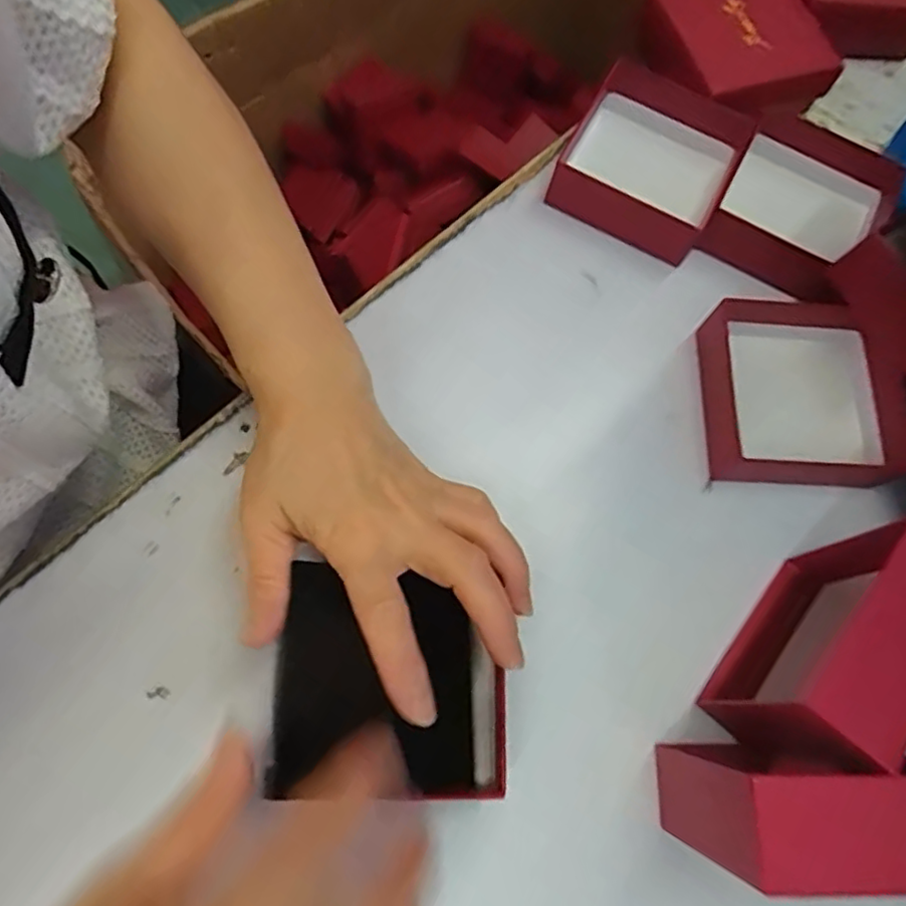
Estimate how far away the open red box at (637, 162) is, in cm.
36.9
